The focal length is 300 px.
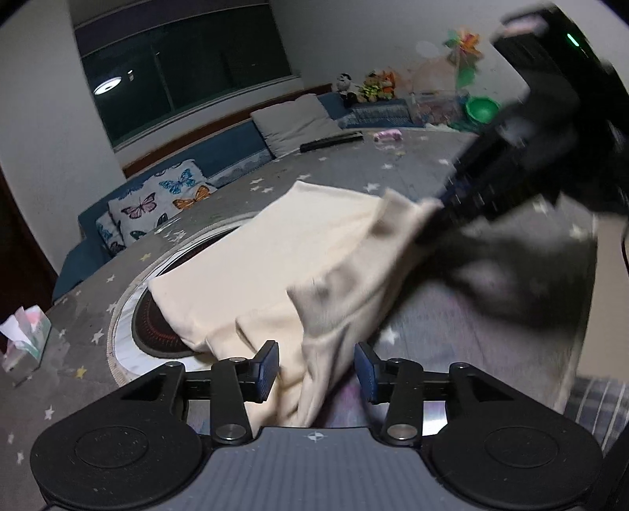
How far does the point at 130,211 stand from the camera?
4.358ft

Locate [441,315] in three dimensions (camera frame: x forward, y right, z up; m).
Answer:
(0.195, 0.091, -0.042)

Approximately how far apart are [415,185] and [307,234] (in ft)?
0.55

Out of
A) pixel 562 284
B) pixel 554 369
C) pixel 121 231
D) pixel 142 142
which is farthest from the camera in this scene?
pixel 142 142

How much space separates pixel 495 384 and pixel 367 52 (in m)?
2.62

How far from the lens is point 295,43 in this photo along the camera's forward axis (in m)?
2.47

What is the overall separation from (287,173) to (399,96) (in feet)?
6.54

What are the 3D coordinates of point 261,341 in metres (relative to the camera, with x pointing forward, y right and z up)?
(0.193, -0.036, -0.058)

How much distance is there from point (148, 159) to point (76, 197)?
59.9 cm

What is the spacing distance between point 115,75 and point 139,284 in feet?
8.32

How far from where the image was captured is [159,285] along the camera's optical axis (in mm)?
336

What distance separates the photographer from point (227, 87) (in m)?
2.43

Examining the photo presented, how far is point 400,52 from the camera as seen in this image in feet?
5.87

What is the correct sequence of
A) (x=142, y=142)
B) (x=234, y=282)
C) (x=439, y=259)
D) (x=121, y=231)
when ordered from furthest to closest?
(x=142, y=142)
(x=121, y=231)
(x=234, y=282)
(x=439, y=259)

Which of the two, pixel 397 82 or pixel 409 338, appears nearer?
pixel 409 338

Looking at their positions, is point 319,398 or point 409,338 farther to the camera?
point 409,338

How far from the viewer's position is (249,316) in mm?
208

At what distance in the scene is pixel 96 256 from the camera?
1.24m

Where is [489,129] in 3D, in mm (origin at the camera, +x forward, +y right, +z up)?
(192, 140, 105)

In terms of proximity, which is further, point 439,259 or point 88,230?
point 88,230

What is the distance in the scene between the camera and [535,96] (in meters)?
0.14

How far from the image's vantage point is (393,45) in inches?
70.56

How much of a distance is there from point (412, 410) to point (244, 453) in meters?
0.04
